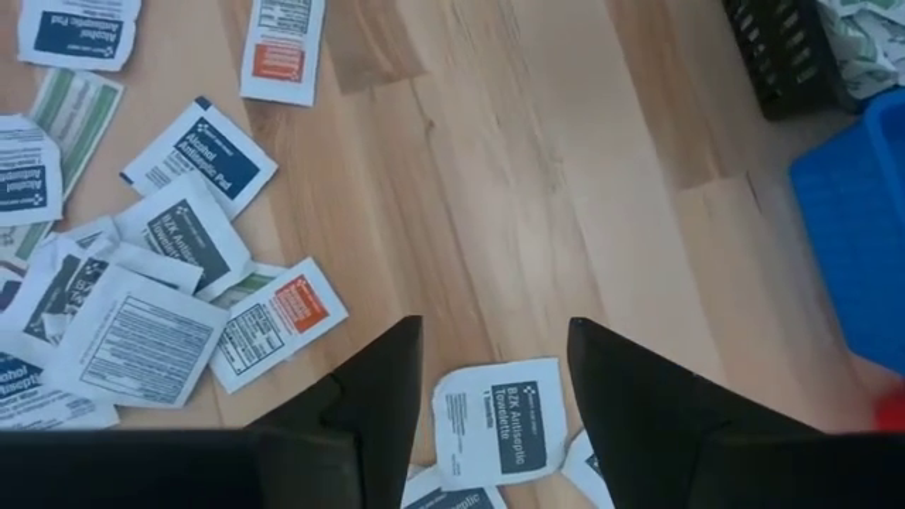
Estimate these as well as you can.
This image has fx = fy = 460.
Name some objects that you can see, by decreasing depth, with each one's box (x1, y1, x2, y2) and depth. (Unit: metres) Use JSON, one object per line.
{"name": "white alcohol pad packet", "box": [240, 0, 325, 106], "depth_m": 0.207}
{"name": "white alcohol pad packet", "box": [18, 0, 141, 71], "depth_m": 0.206}
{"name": "white alcohol pad packet", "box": [120, 98, 277, 219], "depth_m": 0.205}
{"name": "green and white packet", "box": [0, 69, 124, 269], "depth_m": 0.204}
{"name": "white alcohol pad packet", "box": [212, 263, 287, 310], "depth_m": 0.201}
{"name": "white alcohol pad packet", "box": [0, 115, 62, 226], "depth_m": 0.201}
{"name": "white alcohol pad packet", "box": [211, 259, 348, 393], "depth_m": 0.199}
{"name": "white alcohol pad packet", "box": [431, 358, 567, 491], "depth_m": 0.198}
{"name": "white alcohol pad packet", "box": [115, 172, 253, 301], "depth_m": 0.196}
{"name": "white alcohol pad packet", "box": [0, 266, 23, 311], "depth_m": 0.195}
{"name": "white alcohol pad packet", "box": [64, 215, 120, 249], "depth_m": 0.195}
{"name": "white alcohol pad packet", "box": [0, 332, 119, 431], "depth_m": 0.184}
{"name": "white alcohol pad packet", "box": [41, 266, 229, 409], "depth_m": 0.183}
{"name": "black plastic basket", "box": [723, 0, 863, 120], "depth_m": 0.179}
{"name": "blue plastic basket", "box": [790, 90, 905, 375], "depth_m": 0.171}

